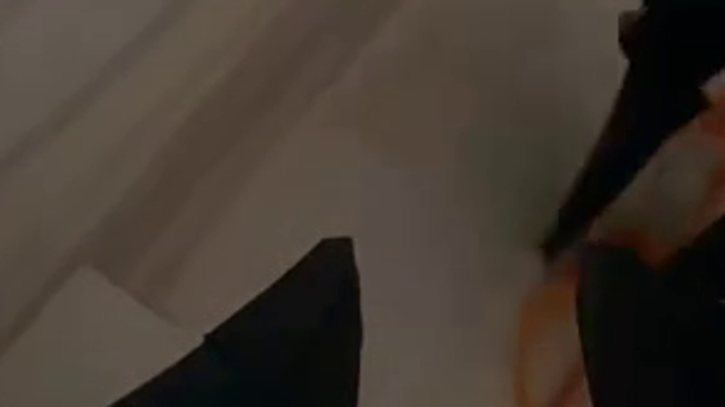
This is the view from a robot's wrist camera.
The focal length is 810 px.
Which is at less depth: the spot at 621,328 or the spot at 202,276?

the spot at 621,328

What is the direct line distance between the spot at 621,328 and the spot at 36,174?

17.2 cm

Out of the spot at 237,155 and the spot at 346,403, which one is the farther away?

the spot at 237,155

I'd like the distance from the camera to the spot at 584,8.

29.3 cm

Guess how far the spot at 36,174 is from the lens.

21.6 cm

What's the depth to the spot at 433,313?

24.1 cm

